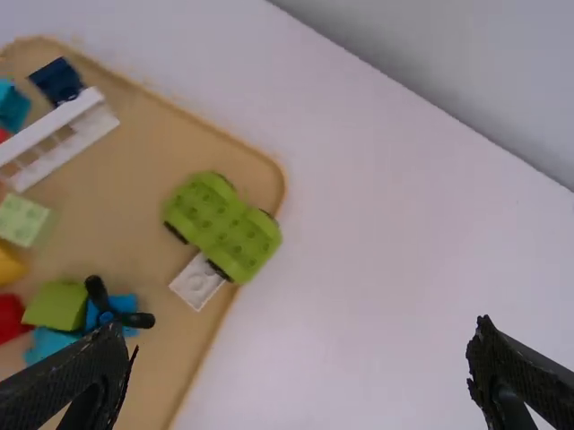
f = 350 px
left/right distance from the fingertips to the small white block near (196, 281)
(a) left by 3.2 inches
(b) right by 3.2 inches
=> (a)
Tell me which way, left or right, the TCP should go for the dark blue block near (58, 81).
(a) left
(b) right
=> (a)
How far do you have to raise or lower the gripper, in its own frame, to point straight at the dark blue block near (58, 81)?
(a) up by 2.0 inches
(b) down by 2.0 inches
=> (a)
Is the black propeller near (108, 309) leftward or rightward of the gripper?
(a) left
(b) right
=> (a)
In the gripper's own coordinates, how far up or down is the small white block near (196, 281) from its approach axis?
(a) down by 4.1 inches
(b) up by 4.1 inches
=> (a)
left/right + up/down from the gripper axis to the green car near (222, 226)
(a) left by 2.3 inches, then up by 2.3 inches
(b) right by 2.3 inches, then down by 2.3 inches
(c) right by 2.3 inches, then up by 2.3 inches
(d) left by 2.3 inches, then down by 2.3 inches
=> (d)
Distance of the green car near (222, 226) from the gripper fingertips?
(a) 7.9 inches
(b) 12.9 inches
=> (a)
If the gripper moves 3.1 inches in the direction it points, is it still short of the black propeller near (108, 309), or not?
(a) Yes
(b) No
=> (a)
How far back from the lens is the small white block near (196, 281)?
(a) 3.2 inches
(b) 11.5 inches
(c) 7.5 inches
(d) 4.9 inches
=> (b)
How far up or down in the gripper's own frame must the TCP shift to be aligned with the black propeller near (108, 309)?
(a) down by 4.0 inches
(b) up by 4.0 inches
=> (a)
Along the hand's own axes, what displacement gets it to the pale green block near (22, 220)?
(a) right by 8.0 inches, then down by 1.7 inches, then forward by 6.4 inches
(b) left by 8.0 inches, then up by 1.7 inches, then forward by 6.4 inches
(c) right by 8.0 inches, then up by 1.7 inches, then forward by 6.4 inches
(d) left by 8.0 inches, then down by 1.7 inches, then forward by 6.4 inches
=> (d)
